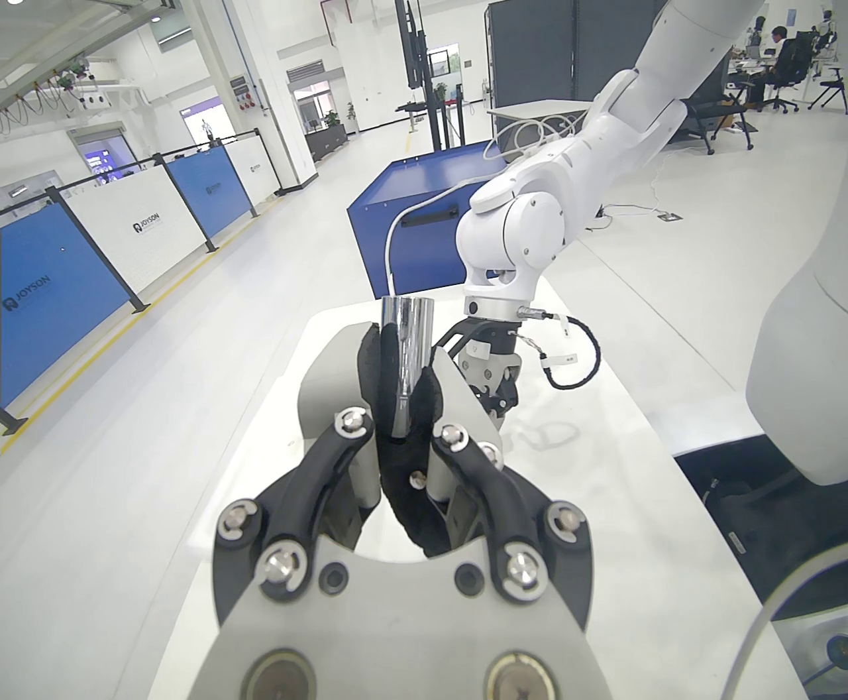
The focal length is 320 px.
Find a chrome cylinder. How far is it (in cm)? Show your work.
Location: (407, 317)
Opposite edges: (398, 436), (408, 296)
Apparent size = sqrt((408 - 398)**2 + (436 - 296)**2) = 140 px
Real size ~ 5.0 cm
Depth = focal length * real size / apparent size = 320 * 5.0 / 140 = 11.4 cm
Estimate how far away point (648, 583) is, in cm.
27.4
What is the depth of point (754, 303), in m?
1.35
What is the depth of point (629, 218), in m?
2.23
